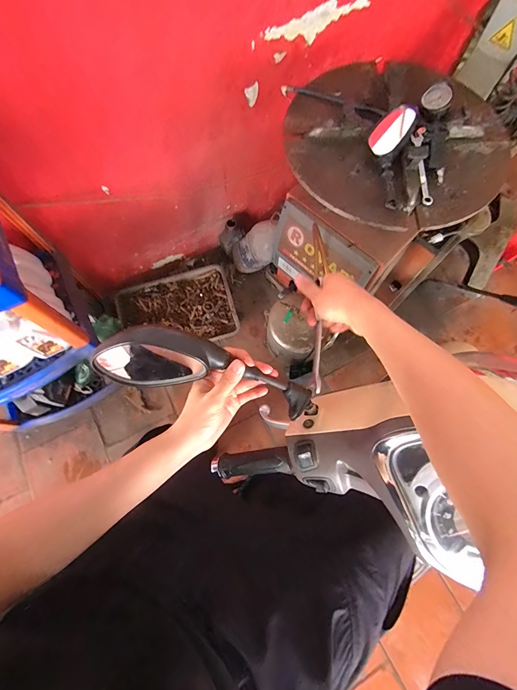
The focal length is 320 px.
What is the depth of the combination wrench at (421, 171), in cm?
71.1
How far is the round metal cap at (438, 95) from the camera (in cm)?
72.3
